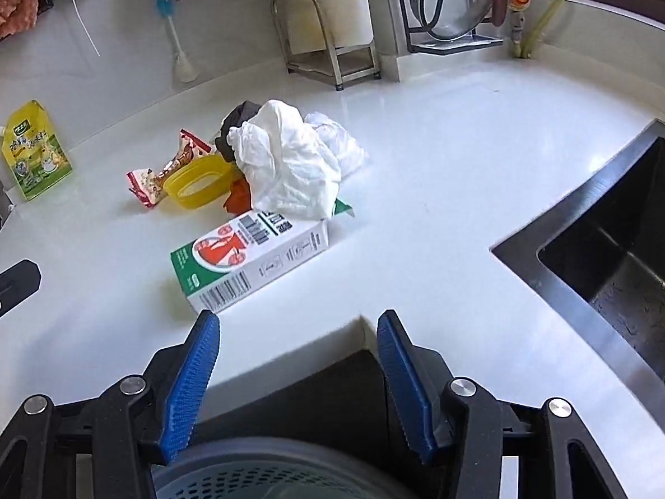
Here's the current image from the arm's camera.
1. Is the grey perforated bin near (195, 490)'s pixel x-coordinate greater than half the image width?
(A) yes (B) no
B
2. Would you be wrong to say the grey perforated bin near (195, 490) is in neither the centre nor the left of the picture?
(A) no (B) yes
B
